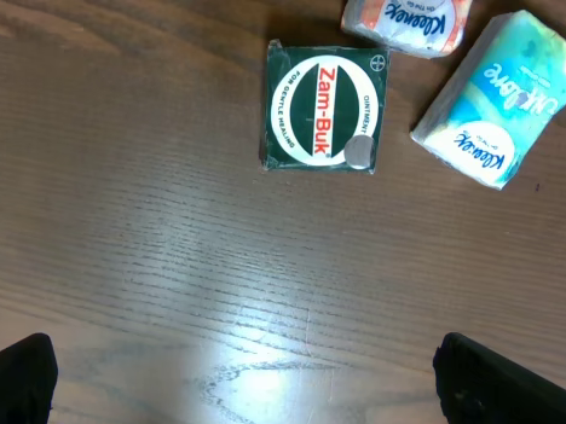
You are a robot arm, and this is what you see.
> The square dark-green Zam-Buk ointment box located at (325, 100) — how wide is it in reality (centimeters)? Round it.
It measures about 6 centimeters.
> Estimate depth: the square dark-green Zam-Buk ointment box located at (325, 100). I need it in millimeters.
Roughly 201 millimeters.
